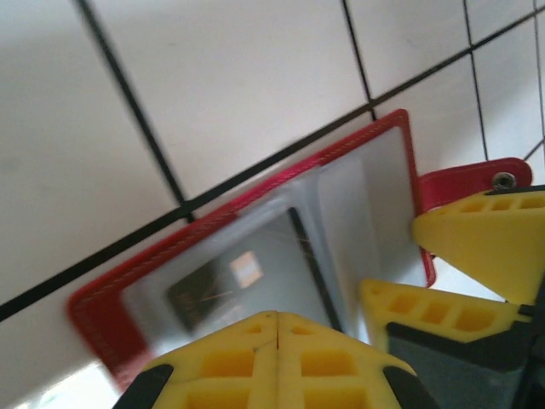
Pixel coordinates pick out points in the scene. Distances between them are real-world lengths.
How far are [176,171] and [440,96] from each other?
0.158m

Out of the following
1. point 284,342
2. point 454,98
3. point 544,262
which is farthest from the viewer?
point 454,98

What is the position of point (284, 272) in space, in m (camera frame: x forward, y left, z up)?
(0.129, -0.005, -0.025)

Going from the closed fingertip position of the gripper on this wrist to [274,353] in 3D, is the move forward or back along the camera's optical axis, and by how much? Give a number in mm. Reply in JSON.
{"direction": "back", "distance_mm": 25}

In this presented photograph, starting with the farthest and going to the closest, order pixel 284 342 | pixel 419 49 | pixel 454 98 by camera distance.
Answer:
1. pixel 454 98
2. pixel 419 49
3. pixel 284 342

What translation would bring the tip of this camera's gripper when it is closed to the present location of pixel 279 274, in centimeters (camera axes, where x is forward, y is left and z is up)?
(3.4, -0.2, 0.8)

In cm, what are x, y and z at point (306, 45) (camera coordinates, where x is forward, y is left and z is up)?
(13.2, -1.4, 6.3)

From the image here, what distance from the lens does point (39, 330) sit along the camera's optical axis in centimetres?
9.1

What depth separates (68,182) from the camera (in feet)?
0.299

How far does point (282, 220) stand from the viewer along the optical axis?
0.414 feet

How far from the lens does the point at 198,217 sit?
11.4 centimetres

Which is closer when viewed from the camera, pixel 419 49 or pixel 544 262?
pixel 544 262

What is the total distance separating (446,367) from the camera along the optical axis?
95 mm

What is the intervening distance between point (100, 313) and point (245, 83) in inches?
3.43

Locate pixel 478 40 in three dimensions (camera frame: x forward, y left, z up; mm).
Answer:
(206, -128, 102)

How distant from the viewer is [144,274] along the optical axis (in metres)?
0.102

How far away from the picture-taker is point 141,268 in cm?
10.2

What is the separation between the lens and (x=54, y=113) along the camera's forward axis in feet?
0.289

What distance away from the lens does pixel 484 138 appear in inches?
8.75

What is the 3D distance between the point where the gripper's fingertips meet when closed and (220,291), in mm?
29

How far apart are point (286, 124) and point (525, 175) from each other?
0.418 ft

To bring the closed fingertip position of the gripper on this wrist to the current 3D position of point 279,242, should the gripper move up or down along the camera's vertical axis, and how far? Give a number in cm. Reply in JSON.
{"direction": "up", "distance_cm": 2.1}

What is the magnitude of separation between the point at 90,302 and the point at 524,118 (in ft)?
1.009

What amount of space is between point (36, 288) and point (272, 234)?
73 millimetres

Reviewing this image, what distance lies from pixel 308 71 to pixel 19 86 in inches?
3.78

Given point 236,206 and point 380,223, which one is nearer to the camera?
point 236,206

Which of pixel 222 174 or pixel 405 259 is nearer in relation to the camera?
pixel 222 174
